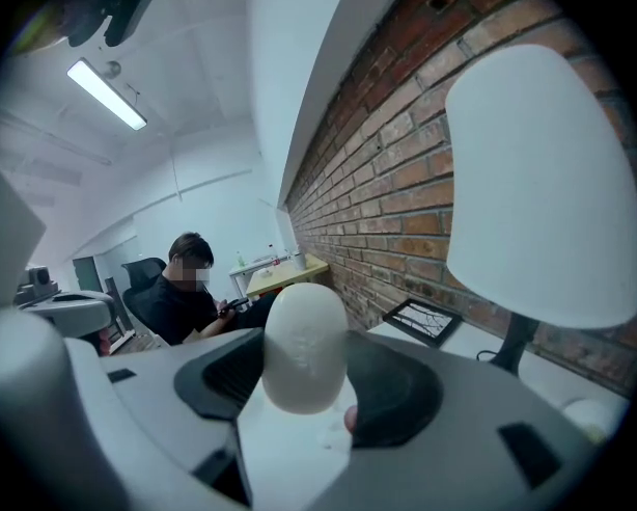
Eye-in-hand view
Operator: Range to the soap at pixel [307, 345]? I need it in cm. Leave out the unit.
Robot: 8.4
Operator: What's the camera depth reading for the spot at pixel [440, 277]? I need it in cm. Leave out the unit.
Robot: 31.8
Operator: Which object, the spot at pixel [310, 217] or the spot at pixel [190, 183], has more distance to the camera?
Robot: spot at pixel [190, 183]
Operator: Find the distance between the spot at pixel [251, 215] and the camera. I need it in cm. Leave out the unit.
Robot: 210.4
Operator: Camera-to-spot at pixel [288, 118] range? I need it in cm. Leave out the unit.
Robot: 54.1
